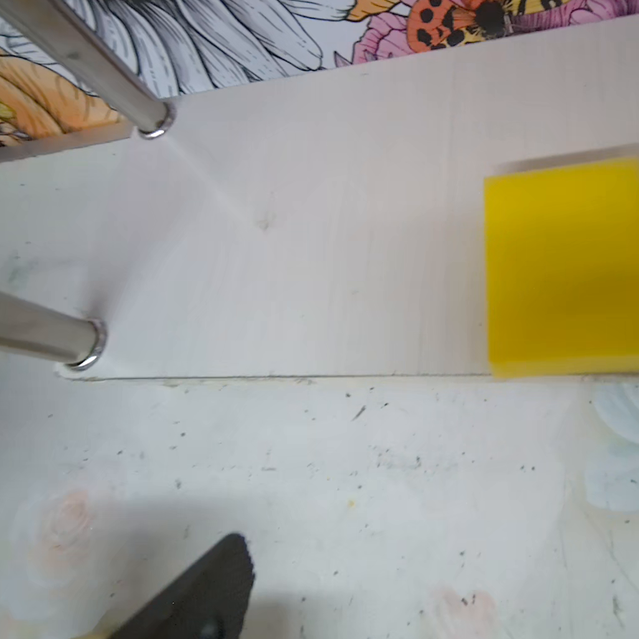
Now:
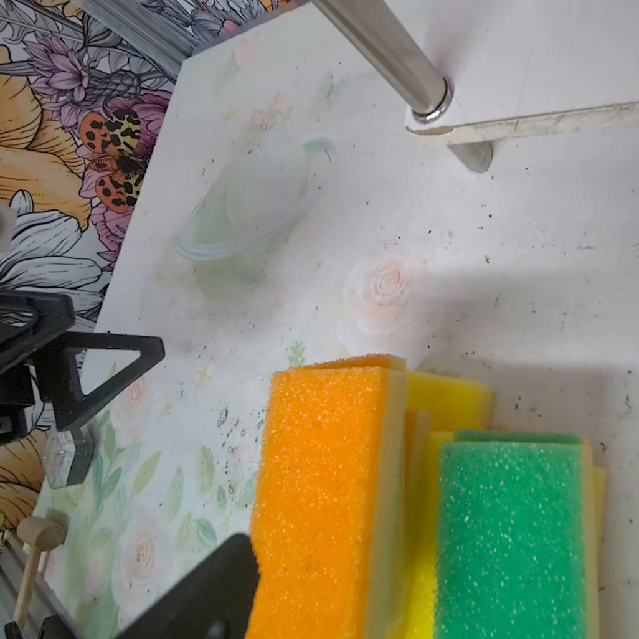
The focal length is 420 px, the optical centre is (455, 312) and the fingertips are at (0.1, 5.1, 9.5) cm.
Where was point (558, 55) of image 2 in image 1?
[201, 318]
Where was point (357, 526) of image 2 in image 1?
out of view
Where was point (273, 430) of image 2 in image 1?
out of view
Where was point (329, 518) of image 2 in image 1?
out of view
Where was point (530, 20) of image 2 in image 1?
[180, 277]
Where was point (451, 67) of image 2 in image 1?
[107, 310]
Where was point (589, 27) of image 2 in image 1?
[227, 295]
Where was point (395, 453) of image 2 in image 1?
out of view
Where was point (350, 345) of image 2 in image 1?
[15, 607]
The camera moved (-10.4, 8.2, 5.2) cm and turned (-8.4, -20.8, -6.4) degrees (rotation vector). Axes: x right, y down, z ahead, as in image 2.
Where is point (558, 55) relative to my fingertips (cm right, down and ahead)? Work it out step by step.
Match in image 1: (201, 318)
Lens distortion: small, but non-square pixels can throw off triangulation
Depth ~ 22.3 cm
Right of the camera ~ 5.5 cm
Down from the camera ~ -12.8 cm
Offset = (right, down, depth) - fingertips = (5.5, -12.8, 22.3) - (0.1, 5.1, 9.5) = (5.4, -17.9, 12.8) cm
Between the fingers? no
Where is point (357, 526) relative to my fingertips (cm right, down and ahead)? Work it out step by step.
Match in image 1: out of view, so can't triangulate
Depth ~ 16.7 cm
Right of the camera ~ -3.9 cm
Down from the camera ~ 7.9 cm
Offset = (right, down, depth) - fingertips = (-3.9, 7.9, 16.7) - (0.1, 5.1, 9.5) = (-4.0, 2.8, 7.2) cm
Between the fingers? no
